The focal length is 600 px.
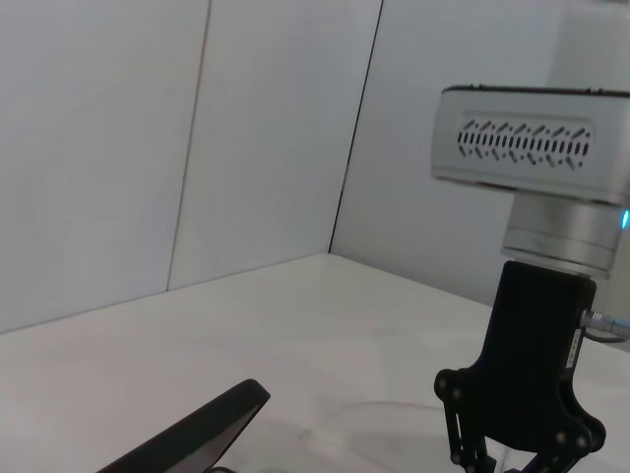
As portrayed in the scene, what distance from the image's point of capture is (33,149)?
0.48 meters

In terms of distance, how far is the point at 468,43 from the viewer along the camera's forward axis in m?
0.87

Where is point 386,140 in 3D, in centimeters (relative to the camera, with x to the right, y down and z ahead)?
(12.2, -15.5, 93.7)

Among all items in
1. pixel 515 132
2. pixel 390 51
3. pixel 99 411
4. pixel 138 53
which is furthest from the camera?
pixel 390 51

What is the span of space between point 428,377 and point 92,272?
341 millimetres

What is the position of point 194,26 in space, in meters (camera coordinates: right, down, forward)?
(-0.111, -0.207, 0.587)

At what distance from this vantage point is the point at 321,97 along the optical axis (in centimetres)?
83.6

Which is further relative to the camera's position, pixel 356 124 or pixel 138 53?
pixel 356 124

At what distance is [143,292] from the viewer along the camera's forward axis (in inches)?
25.03

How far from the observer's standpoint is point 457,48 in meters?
0.87

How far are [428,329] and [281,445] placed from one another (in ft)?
1.16

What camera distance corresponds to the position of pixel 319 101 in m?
0.83

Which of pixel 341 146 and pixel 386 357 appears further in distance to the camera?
pixel 341 146

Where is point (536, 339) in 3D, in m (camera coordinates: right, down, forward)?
(0.110, 0.048, 0.291)

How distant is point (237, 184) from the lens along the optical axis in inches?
28.55

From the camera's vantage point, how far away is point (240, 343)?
58.6cm

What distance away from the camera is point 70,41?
0.48 m

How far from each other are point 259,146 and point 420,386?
13.69 inches

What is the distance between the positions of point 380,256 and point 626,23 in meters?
0.47

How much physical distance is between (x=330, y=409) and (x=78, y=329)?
23.7 centimetres

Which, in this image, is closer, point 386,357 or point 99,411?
point 99,411

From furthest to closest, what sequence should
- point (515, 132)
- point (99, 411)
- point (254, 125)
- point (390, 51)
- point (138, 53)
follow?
point (390, 51) → point (254, 125) → point (138, 53) → point (99, 411) → point (515, 132)

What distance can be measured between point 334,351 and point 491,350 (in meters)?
0.32
